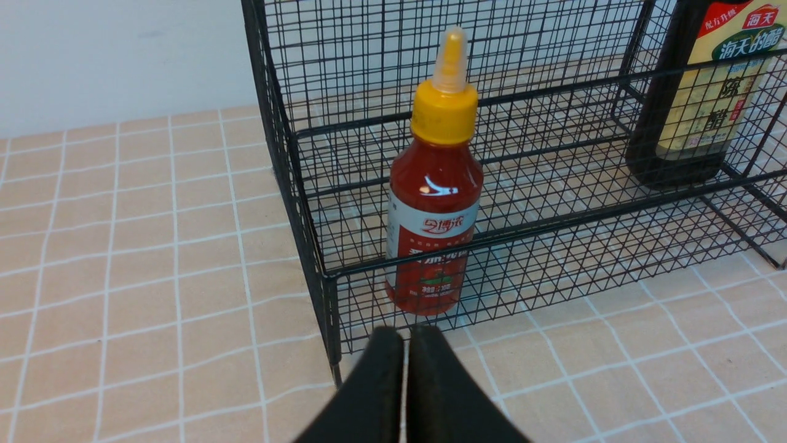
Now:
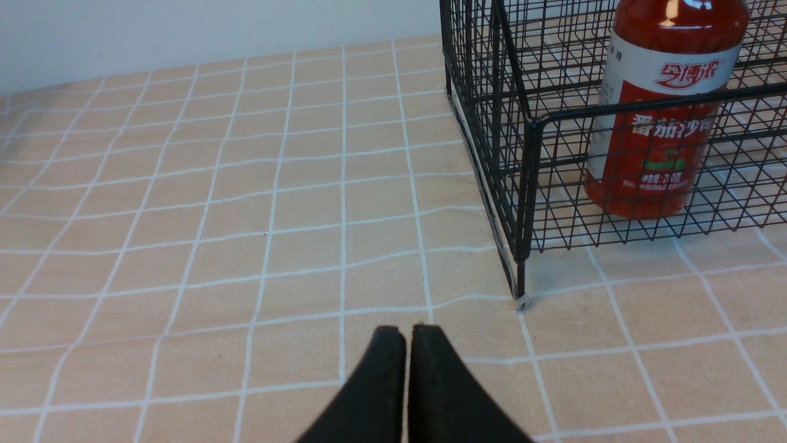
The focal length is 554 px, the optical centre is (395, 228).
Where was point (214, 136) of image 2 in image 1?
[36, 228]
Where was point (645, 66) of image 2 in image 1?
[413, 219]
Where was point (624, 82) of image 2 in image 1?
[401, 226]
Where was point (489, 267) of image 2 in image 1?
[314, 356]
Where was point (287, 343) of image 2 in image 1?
out of view
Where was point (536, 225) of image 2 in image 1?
[353, 310]
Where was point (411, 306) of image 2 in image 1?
[246, 403]
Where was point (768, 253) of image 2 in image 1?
[526, 321]
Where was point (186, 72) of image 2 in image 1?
out of view
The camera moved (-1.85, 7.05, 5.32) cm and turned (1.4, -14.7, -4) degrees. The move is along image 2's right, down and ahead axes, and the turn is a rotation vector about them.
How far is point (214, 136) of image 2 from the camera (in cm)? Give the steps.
Match in image 1: (36, 228)
Lens distortion: small
Without the rotation = (36, 228) rotated by (-1.4, 14.7, 4) degrees = (213, 223)
Disparity in y = 223 − 136 = 87 px
Pixels from centre = 223 − 228 = -5 px
Depth = (focal length × move down − pixels from centre × move ahead) / disparity = (554 × 7.05 − (-5) × 5.32) / 87 = (3905.7 − (-26.6)) / 87 = 3932.3 / 87 = 45.2 cm
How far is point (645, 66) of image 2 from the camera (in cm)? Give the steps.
Match in image 1: (413, 219)
Lens distortion: small
Without the rotation = (413, 219) rotated by (-1.4, 14.7, 4) degrees = (560, 239)
Disparity in y = 239 − 66 = 173 px
Pixels from centre = 239 − 228 = 11 px
Depth = (focal length × move down − pixels from centre × move ahead) / disparity = (554 × 7.05 − 11 × 5.32) / 173 = (3905.7 − 58.52) / 173 = 3847.18 / 173 = 22.2 cm
